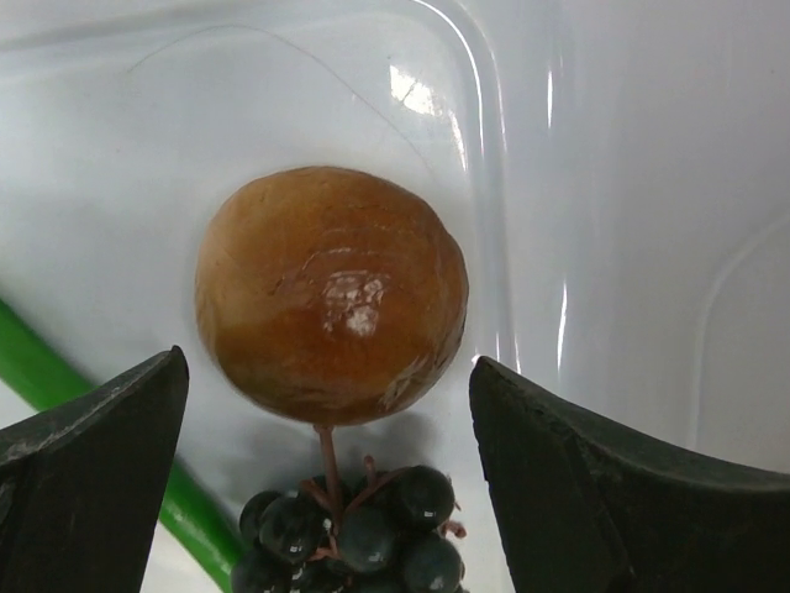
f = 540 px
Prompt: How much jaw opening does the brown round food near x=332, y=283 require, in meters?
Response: About 0.071 meters across.

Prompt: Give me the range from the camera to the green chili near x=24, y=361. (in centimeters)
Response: Looks like 15.4 centimeters.

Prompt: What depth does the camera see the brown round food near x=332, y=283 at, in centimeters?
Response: I'd estimate 12.5 centimeters.

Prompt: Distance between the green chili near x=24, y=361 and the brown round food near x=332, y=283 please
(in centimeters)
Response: 9.7 centimeters or so.

